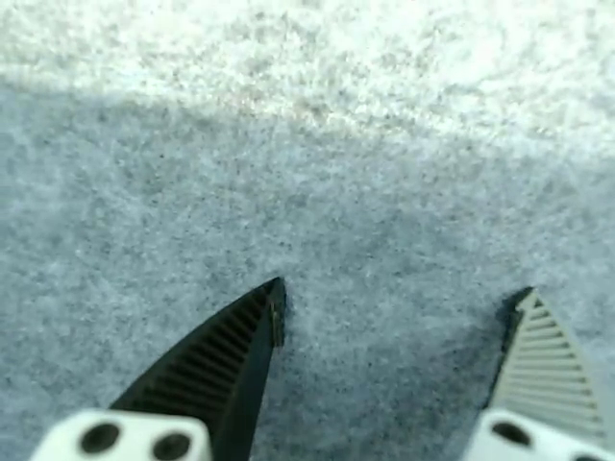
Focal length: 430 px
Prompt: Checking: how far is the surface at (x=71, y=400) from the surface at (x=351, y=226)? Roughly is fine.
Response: roughly 10 cm

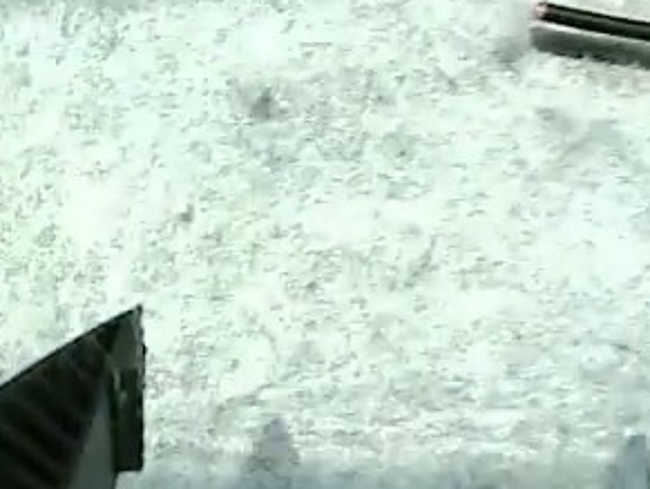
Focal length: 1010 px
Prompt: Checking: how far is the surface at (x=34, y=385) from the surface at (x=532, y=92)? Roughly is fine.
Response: roughly 11 cm

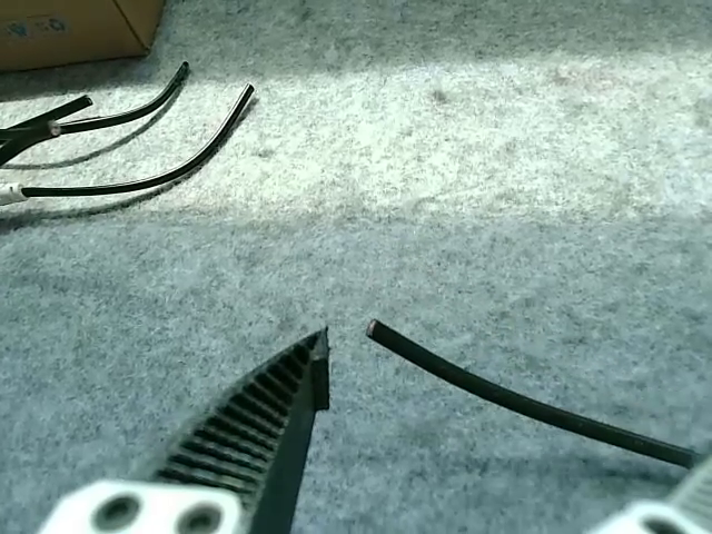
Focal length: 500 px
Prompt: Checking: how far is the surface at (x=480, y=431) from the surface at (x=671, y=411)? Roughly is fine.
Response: roughly 6 cm

